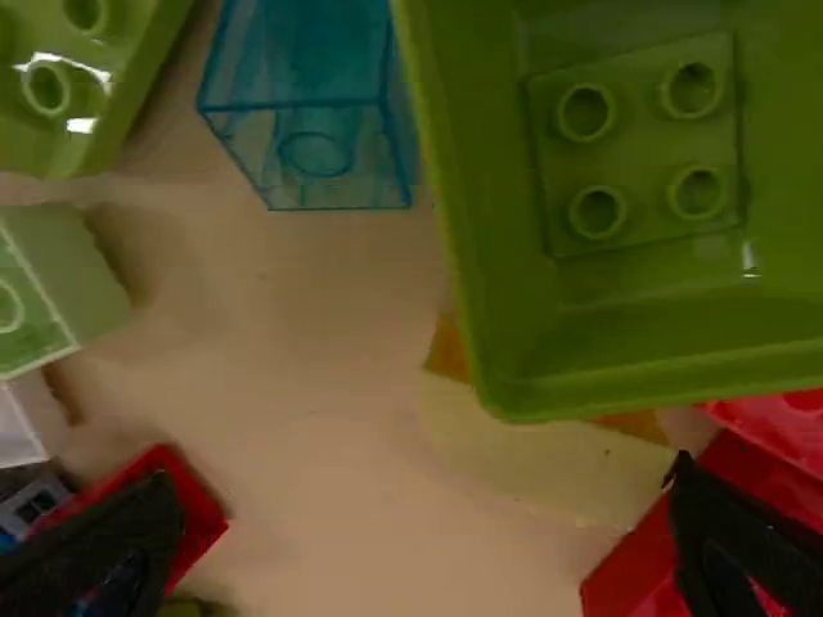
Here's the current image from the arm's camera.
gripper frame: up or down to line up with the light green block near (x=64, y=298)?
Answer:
up
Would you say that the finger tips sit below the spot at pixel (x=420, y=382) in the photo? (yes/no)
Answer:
yes
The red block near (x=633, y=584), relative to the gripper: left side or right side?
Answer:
right
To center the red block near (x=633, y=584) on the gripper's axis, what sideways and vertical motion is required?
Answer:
right 5.1 centimetres; down 4.1 centimetres
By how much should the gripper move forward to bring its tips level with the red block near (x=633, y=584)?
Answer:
1.0 centimetres
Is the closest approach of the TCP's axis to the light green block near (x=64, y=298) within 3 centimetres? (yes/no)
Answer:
no
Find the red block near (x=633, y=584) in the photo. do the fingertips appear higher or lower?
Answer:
higher
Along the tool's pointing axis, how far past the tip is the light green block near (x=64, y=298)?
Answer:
2.8 centimetres
